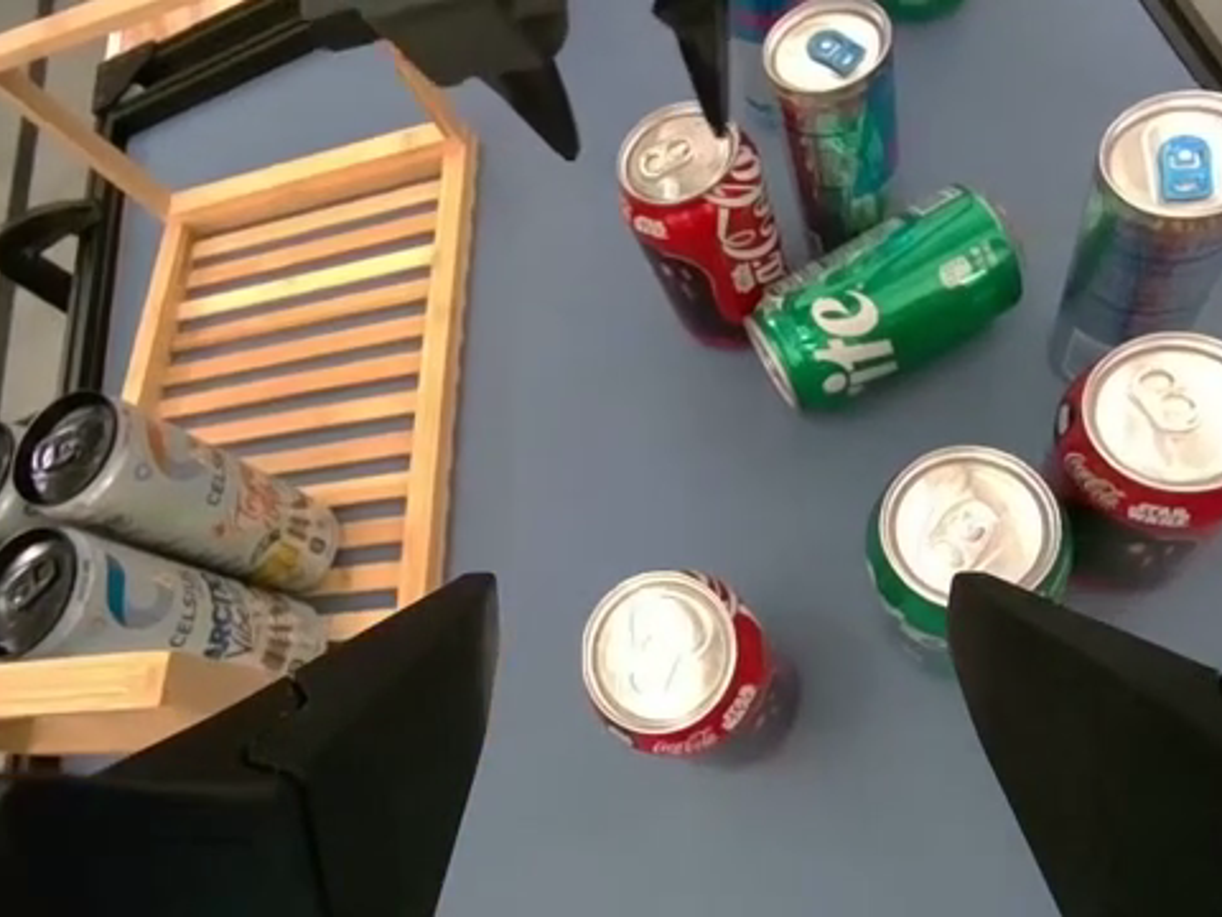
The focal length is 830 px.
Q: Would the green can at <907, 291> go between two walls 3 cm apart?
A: No.
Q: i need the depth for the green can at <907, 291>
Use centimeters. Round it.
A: 37 cm.
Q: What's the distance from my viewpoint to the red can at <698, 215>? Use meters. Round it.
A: 0.35 m.
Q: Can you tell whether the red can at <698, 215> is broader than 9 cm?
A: No.
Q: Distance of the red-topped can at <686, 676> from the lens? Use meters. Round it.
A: 0.27 m.
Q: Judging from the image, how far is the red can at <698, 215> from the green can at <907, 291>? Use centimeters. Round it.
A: 10 cm.
